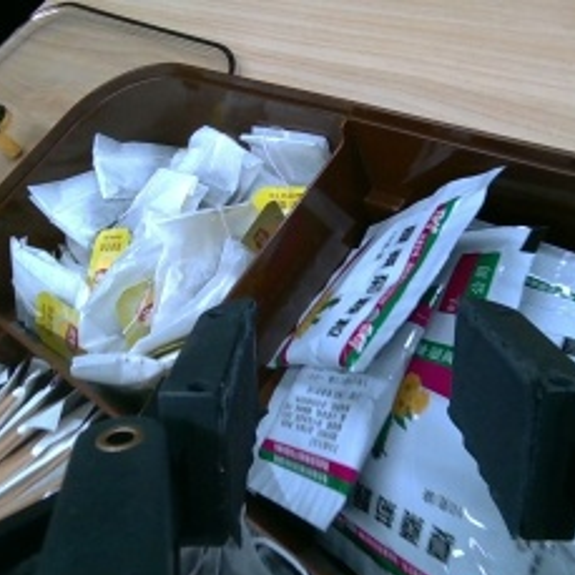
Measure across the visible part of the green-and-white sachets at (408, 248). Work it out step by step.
Real size ≈ 7.6 cm
Edges: (315, 364), (467, 177)
Size in pixels = √((467 − 315)² + (364 − 177)²) = 241 px
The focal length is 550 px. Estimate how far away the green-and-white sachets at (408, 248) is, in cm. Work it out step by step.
Depth = focal length × real size ÷ size in pixels = 550 × 7.6 ÷ 241 = 17.3 cm
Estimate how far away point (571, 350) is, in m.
0.130
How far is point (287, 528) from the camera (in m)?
0.149
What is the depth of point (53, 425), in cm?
18.4
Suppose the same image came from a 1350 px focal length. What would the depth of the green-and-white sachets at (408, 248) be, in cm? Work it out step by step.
Depth = focal length × real size ÷ size in pixels = 1350 × 7.6 ÷ 241 = 42.6 cm
